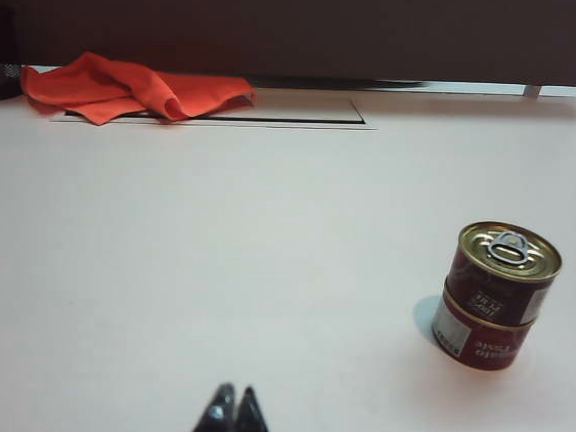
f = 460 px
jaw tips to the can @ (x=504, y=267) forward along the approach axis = 14.1 cm.
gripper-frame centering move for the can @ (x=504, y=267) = 12.6 cm right and 6.4 cm down.
